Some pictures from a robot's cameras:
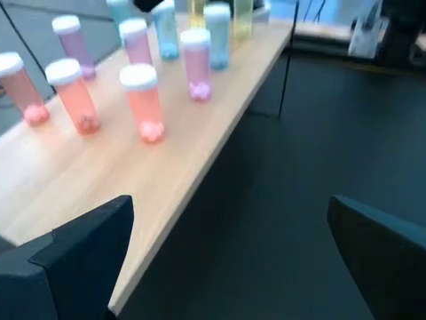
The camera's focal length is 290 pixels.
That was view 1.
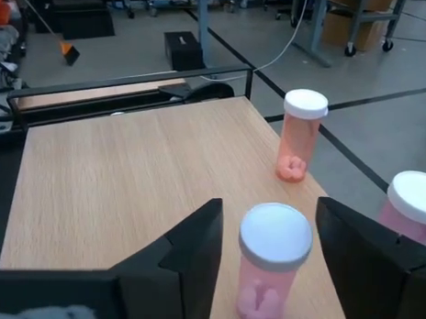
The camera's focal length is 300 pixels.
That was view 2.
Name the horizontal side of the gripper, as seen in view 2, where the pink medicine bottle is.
right

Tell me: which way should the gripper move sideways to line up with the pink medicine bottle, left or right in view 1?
left

